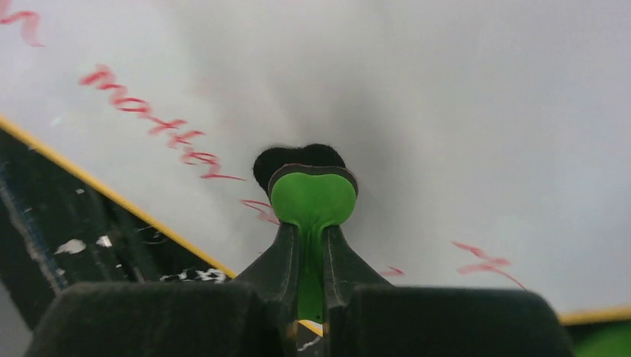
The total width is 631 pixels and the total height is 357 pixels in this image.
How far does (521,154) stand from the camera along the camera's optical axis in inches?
8.88

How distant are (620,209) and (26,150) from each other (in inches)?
18.09

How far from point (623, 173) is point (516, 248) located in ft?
0.276

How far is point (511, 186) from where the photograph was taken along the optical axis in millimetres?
230

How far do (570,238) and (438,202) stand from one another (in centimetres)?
9.7

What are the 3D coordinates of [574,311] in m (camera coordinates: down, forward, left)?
(0.099, 0.241, -0.193)

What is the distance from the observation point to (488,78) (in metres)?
0.218

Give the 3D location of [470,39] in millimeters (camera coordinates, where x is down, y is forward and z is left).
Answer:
(-91, 215, -101)

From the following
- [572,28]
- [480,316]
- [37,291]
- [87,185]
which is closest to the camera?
[480,316]

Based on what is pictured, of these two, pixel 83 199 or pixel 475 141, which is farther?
pixel 83 199

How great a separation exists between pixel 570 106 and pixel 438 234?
0.121m

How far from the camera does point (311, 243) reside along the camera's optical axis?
121 mm

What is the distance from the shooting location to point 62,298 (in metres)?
0.034

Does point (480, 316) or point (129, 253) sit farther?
point (129, 253)

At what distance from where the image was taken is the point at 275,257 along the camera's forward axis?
0.096 m

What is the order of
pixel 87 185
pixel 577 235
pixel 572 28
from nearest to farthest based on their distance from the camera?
1. pixel 572 28
2. pixel 577 235
3. pixel 87 185

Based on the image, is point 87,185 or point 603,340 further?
point 87,185

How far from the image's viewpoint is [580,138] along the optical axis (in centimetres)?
21.9

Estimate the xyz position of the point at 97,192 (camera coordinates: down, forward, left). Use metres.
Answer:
(0.012, 0.278, 0.185)

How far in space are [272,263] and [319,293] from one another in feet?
0.102

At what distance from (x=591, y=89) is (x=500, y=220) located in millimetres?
102

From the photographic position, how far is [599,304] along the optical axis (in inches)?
9.32

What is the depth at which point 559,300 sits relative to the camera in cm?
24.2
